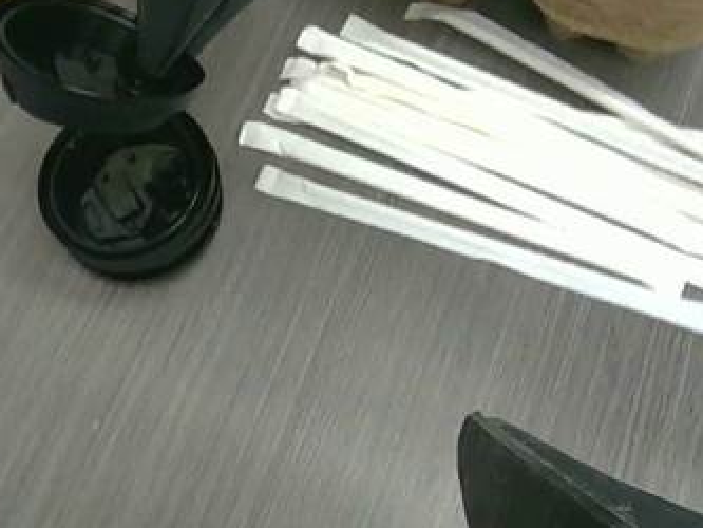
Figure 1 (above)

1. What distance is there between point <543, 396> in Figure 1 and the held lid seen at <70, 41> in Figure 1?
I'd say 27.4 cm.
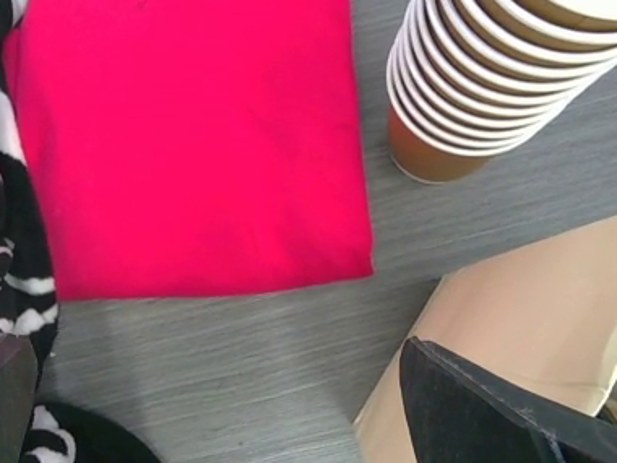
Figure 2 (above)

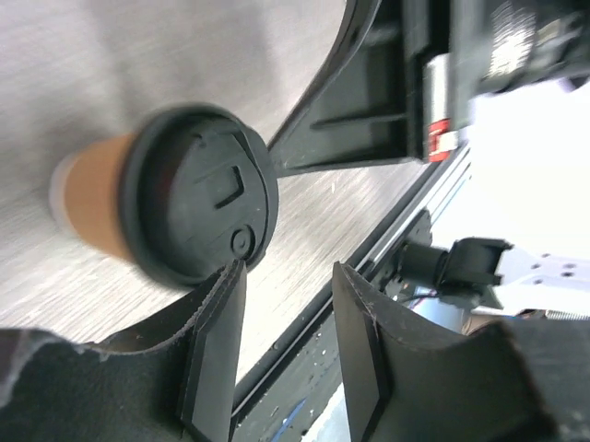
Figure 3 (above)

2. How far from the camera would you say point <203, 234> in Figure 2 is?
Depth: 39.8 cm.
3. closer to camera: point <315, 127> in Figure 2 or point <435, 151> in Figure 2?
Point <435, 151> in Figure 2 is closest.
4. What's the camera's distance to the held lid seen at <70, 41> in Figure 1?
Its depth is about 35.7 cm.
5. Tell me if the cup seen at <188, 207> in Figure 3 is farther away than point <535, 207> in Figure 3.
No.
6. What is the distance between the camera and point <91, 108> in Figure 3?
It's roughly 21.1 cm from the lens.
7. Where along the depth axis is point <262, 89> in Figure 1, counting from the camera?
Depth: 47.7 cm.
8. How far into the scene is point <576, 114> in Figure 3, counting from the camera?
It's about 56.1 cm away.
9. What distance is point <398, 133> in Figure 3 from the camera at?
Around 18.8 cm.
